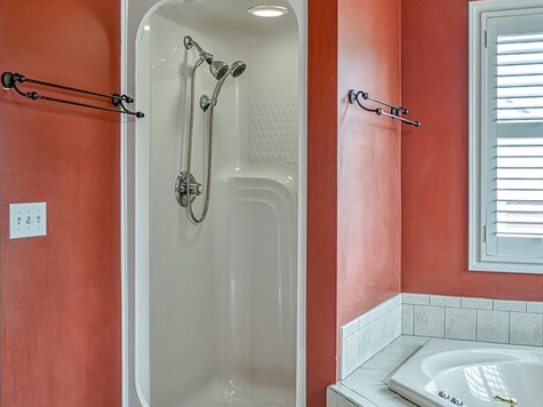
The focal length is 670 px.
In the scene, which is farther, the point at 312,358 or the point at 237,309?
the point at 237,309

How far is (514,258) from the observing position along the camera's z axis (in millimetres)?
2948

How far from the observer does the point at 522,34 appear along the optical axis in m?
2.93

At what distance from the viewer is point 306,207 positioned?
2.49 m

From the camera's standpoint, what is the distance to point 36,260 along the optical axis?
7.64ft

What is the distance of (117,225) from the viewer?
275cm

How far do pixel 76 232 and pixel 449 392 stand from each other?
1553 millimetres

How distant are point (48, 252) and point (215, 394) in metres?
1.29

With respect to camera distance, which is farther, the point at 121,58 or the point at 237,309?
the point at 237,309

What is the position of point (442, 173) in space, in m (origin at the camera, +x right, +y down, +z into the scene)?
(0.80, -0.14, 3.08)

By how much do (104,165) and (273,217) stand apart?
95 cm

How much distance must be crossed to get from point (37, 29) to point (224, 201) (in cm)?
135

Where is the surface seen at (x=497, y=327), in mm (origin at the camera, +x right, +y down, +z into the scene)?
(1026, 562, 2972)

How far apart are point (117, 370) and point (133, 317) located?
226 millimetres

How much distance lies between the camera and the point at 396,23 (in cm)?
312

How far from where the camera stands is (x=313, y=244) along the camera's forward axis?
2.47 m

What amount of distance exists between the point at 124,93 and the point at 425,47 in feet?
4.59

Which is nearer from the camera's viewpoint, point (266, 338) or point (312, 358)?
point (312, 358)

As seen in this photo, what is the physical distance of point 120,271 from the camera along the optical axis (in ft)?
9.07

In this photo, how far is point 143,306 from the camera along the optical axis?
2.79m

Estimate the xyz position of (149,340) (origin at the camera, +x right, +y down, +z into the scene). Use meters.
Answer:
(-0.52, 0.58, 2.84)
